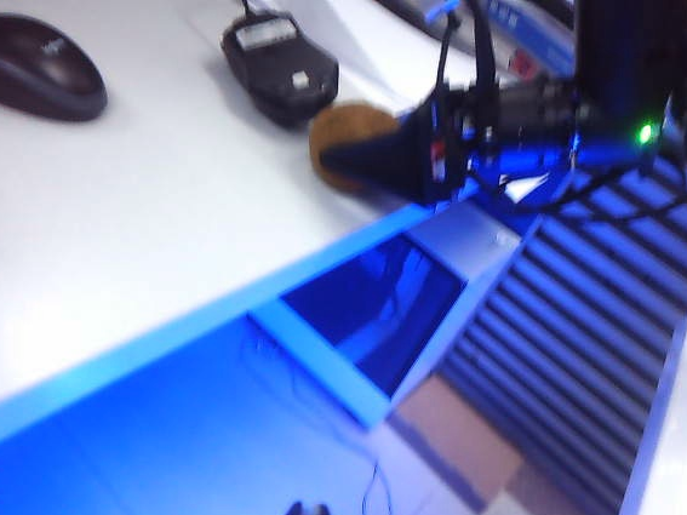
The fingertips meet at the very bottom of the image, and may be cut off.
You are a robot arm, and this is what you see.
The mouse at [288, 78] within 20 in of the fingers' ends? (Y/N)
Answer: Y
